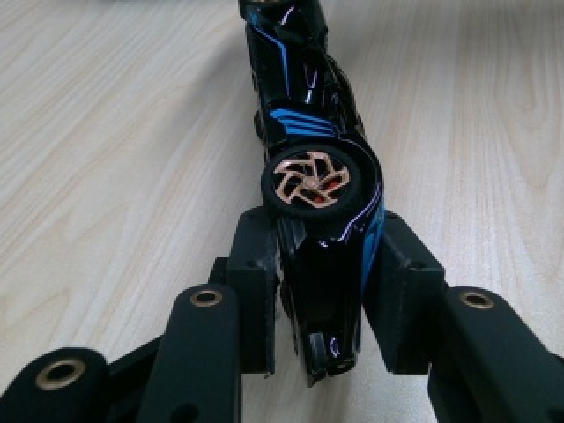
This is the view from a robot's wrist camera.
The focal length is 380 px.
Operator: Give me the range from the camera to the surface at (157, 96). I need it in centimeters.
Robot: 21.0 cm
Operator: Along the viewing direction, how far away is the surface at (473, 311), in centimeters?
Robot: 6.5 cm
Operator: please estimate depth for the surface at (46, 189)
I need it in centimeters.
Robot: 17.4 cm
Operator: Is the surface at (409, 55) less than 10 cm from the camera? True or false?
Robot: false
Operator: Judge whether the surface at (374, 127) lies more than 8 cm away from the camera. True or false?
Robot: true
